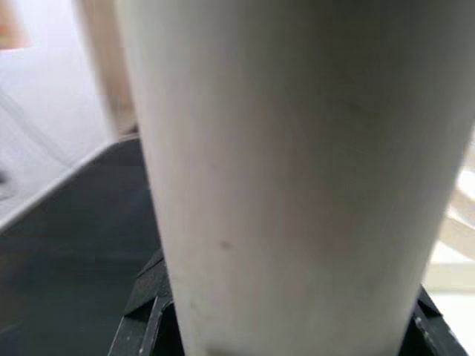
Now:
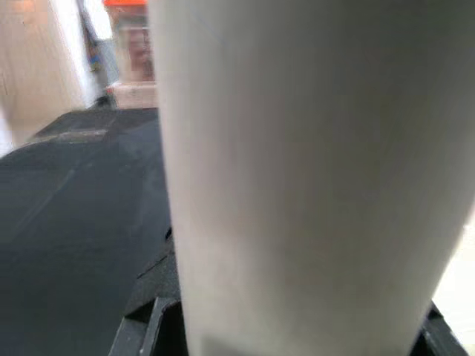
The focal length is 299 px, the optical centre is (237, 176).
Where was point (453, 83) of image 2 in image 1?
out of view
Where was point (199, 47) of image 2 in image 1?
out of view
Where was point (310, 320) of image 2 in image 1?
out of view
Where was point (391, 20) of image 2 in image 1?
out of view
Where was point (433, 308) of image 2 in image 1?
on the gripper
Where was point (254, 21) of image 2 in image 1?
out of view
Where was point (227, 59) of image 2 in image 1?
out of view
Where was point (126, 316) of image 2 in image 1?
on the gripper
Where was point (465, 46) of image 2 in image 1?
out of view
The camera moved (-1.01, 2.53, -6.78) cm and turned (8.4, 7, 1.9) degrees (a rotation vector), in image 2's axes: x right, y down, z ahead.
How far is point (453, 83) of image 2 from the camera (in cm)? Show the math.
Same point in image 1: out of view, so can't triangulate
Depth by eye ≈ 4.3 cm
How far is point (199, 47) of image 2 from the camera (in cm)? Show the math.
Same point in image 1: out of view, so can't triangulate
Depth by eye ≈ 4.6 cm
